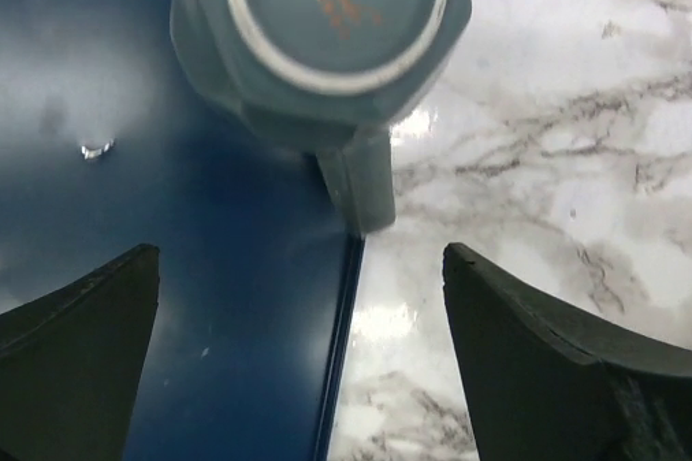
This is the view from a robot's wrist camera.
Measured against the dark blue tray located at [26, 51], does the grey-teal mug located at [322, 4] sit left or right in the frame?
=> right
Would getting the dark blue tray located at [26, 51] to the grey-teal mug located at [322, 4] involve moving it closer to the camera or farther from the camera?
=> closer
